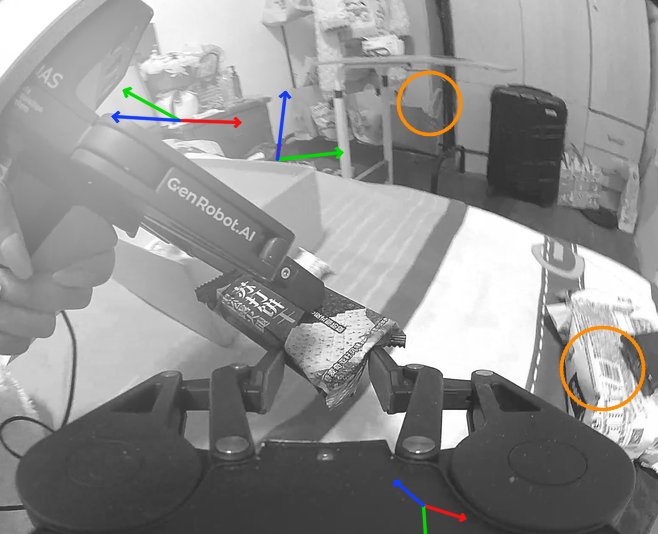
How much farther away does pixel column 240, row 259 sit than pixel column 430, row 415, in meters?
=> 0.052 meters.
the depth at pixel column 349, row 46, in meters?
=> 1.203 meters.
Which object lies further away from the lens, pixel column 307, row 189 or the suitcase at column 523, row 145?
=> The suitcase at column 523, row 145.
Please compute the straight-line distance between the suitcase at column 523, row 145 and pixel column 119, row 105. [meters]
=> 1.651 meters.
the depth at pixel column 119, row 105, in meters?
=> 0.912 meters.
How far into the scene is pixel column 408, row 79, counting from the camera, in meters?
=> 1.481 meters.
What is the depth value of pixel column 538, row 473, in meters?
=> 0.040 meters.
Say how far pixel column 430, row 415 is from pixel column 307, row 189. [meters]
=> 0.327 meters.
